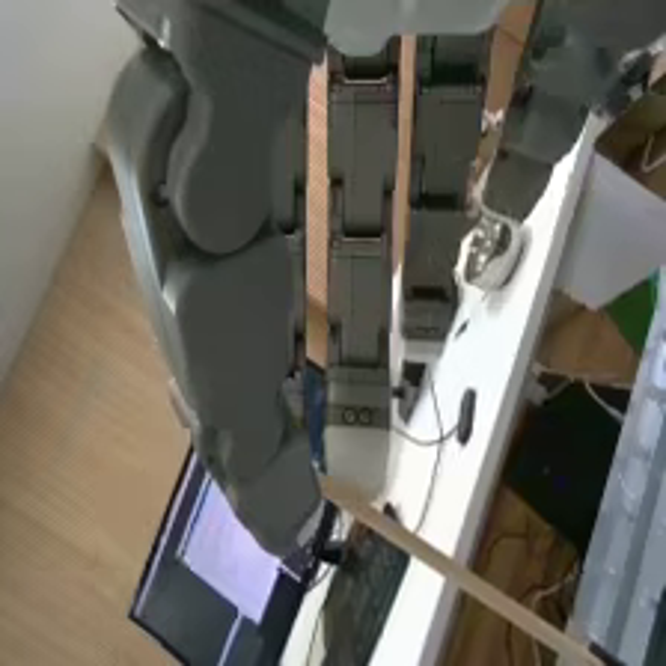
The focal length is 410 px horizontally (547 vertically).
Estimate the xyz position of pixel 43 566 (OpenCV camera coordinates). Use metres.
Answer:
(-1.674, 1.009, 2.300)

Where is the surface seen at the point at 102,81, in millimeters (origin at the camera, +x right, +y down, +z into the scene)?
(-1266, -1014, 2178)

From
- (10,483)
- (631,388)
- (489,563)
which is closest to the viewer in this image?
(631,388)

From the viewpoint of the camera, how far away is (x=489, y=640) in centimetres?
152.8

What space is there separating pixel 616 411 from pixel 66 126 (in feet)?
8.043

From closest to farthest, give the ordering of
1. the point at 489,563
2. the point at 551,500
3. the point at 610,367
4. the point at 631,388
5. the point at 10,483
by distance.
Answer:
1. the point at 631,388
2. the point at 551,500
3. the point at 610,367
4. the point at 489,563
5. the point at 10,483

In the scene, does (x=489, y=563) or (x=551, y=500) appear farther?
(x=489, y=563)

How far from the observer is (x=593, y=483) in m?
0.669

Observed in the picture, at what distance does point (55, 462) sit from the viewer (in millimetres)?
2351

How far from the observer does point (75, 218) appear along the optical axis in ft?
7.914

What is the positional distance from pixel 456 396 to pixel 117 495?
92.27 inches

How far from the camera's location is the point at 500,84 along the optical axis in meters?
2.809

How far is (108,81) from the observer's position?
7.311ft

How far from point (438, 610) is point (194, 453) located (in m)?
0.570

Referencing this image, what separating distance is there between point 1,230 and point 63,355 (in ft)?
2.246

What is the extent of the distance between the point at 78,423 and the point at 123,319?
521 mm

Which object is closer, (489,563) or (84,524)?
(489,563)

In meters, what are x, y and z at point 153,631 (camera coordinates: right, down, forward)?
(-0.384, 0.473, 0.843)

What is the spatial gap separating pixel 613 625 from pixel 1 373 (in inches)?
116.67

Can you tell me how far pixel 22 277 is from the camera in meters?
2.167

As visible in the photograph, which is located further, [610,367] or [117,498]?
[117,498]

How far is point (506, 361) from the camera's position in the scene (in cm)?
54.2

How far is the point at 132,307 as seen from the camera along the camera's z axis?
97.52 inches
